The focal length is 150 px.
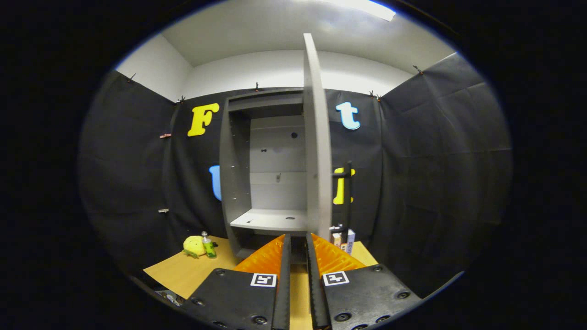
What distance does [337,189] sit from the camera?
997 millimetres

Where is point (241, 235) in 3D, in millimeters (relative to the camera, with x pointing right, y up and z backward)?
(-271, -358, -633)

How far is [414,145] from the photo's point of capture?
702 mm

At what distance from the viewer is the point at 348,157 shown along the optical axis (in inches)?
39.30

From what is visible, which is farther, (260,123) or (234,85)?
(234,85)

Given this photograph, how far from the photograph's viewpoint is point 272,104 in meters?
0.54

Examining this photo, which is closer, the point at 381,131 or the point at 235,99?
the point at 235,99

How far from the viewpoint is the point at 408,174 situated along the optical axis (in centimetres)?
75.5

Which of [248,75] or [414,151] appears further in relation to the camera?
[248,75]

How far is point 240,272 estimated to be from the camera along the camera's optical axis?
6.4 centimetres

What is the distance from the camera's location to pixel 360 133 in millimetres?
1001

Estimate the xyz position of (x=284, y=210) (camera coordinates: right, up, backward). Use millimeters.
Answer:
(-71, -244, -779)

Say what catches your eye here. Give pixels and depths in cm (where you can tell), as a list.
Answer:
- black bar handle [347,197]
- wooden table [183,275]
- bare grey shelf [270,220]: 62.0 cm
- small green bottle [209,247]: 59.5 cm
- grey shoe cabinet [236,174]: 65.4 cm

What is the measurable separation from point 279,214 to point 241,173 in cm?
29.9

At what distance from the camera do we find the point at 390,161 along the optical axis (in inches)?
36.33

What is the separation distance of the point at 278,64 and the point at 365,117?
3.109 feet

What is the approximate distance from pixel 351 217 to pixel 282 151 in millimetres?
726

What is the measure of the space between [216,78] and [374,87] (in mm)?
1484
